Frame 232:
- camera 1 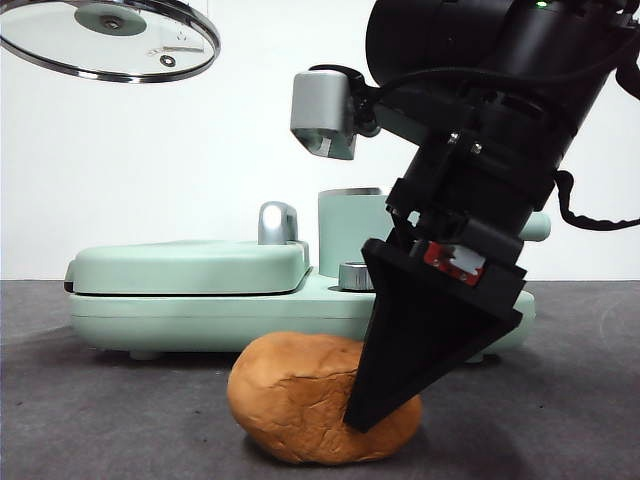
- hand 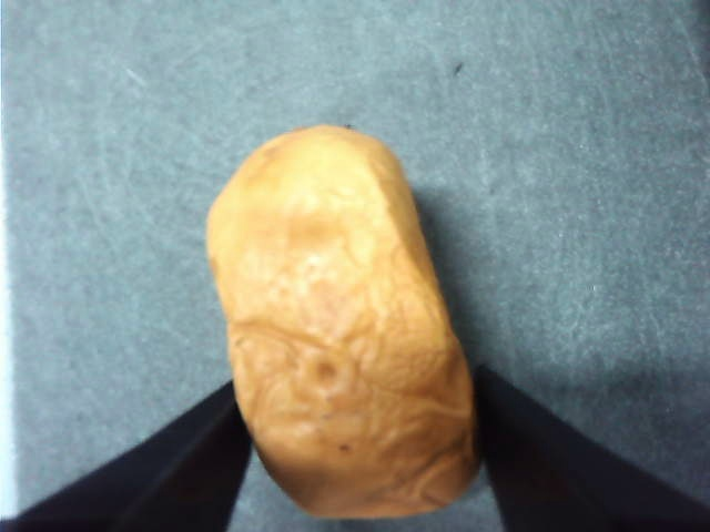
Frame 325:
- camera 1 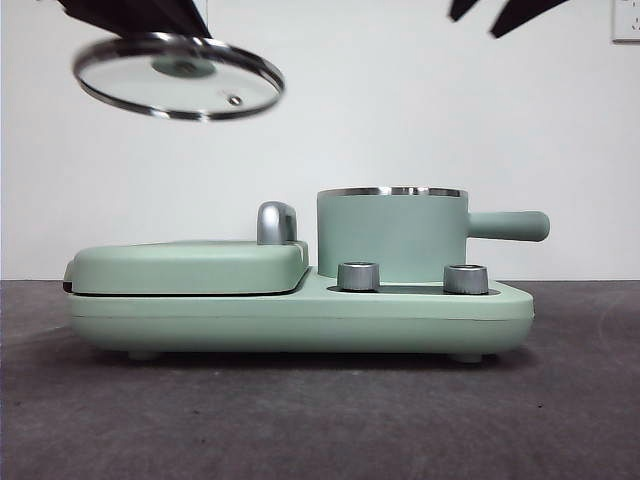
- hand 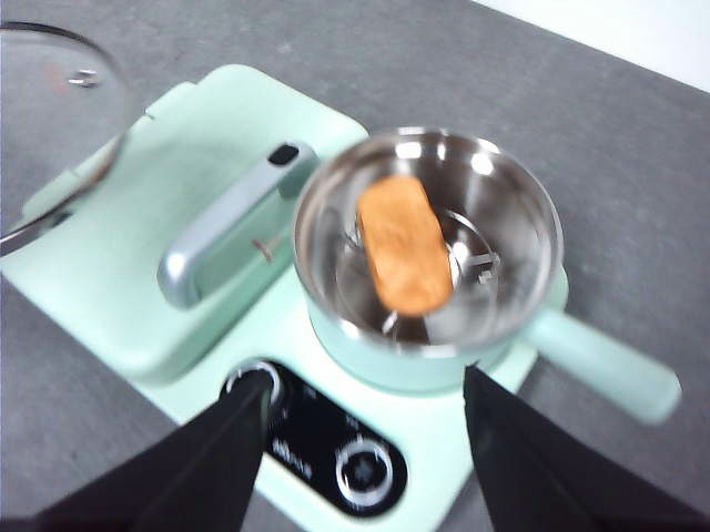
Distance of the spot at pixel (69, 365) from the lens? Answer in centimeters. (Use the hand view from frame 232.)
The camera sees the spot at pixel (69, 365) at a depth of 14.8 centimetres.
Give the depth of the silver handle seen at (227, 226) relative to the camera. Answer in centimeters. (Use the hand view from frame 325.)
Along the camera's viewing axis, the silver handle seen at (227, 226) is 31.2 centimetres out.
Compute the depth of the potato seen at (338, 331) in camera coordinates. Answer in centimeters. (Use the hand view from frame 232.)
From the look of it, the potato seen at (338, 331) is 9.8 centimetres from the camera.
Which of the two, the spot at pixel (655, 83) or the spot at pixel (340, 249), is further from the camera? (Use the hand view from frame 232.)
Of the spot at pixel (655, 83) and the spot at pixel (340, 249), the more distant from the viewpoint is the spot at pixel (655, 83).
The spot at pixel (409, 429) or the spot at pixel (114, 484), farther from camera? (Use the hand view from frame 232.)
Out of the spot at pixel (409, 429) and the spot at pixel (114, 484), the one further from the camera is the spot at pixel (409, 429).
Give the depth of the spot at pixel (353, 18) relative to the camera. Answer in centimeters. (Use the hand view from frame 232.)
Measured from the camera, the spot at pixel (353, 18) is 15.8 centimetres away.
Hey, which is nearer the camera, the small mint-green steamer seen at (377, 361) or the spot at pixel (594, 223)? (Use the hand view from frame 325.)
Looking at the small mint-green steamer seen at (377, 361) and the spot at pixel (594, 223), the camera sits closer to the small mint-green steamer seen at (377, 361).
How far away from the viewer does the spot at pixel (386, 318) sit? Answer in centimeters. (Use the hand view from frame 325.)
The z-distance from the camera to the spot at pixel (386, 318) is 30.4 centimetres.
